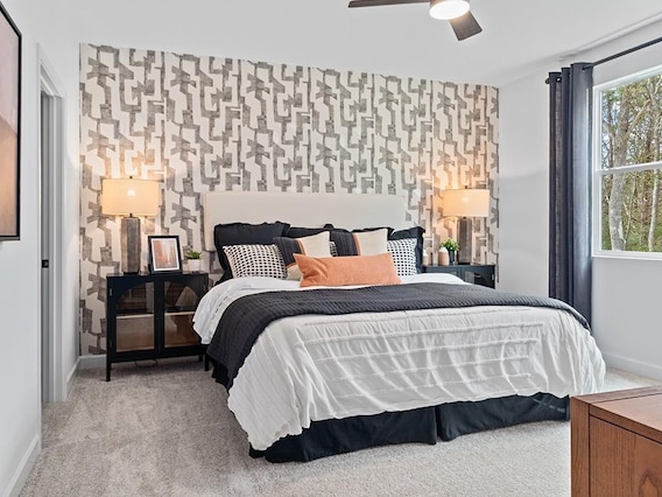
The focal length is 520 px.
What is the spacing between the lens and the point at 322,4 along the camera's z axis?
3496mm

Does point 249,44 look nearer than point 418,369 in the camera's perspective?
No

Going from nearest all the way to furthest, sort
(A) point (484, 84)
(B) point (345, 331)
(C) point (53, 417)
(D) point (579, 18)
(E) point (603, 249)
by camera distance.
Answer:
(B) point (345, 331)
(C) point (53, 417)
(D) point (579, 18)
(E) point (603, 249)
(A) point (484, 84)

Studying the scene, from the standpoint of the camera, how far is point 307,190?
191 inches

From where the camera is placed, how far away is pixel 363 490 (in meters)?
2.16

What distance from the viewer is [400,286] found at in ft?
11.5

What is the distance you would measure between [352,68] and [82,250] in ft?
9.59

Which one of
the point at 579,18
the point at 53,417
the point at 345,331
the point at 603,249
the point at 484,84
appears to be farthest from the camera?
the point at 484,84

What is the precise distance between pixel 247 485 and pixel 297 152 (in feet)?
10.7

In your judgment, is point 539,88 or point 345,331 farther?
point 539,88

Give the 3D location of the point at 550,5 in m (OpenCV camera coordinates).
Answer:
(1.50, -1.66, 3.53)

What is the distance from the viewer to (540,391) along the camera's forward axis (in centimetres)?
280

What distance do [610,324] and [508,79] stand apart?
2.61 m

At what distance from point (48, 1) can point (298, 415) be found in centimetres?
267

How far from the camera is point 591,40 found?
4180mm

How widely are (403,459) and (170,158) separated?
10.5 ft

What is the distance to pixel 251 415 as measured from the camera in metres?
2.37

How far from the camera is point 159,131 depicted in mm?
4449

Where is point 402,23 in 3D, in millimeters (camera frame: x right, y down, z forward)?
(537, -1681, 3861)

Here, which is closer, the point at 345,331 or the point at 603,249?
the point at 345,331

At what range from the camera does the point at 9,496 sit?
202cm

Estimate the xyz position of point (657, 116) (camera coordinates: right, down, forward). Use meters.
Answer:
(2.53, -1.02, 3.98)

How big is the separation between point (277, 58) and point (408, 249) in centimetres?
206
